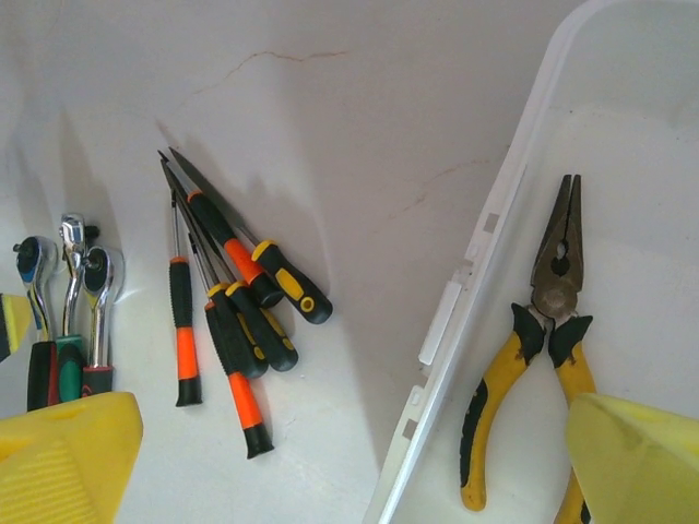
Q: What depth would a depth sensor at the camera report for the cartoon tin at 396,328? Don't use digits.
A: not found
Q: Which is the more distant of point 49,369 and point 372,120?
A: point 49,369
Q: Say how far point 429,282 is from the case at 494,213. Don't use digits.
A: eight centimetres
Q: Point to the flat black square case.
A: no flat black square case visible
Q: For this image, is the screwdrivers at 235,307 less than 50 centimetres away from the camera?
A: yes
